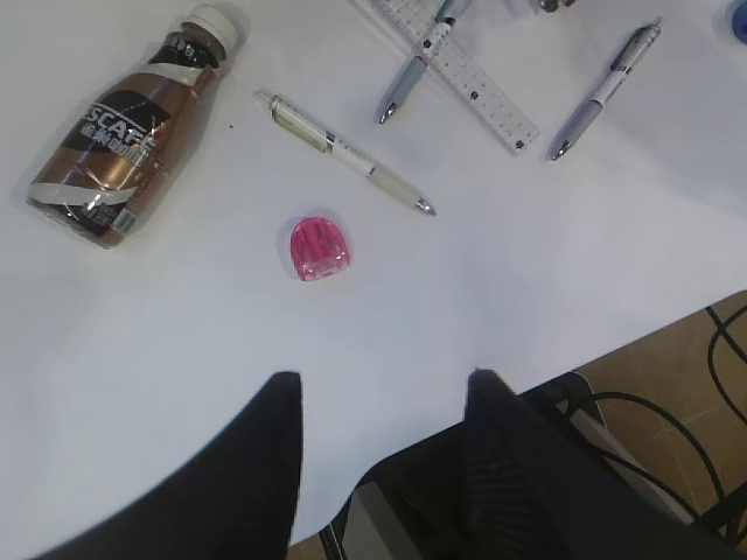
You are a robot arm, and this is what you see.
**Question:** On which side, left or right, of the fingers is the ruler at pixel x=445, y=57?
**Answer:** right

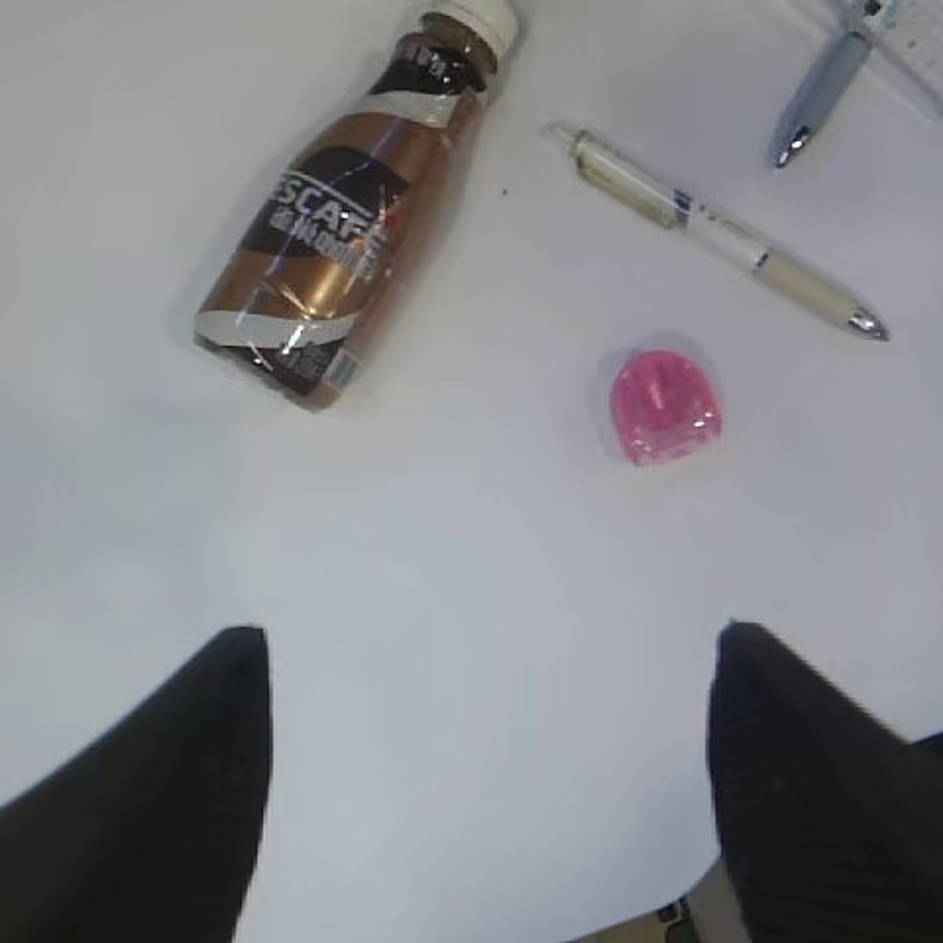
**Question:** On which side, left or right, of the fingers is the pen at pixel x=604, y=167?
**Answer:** right

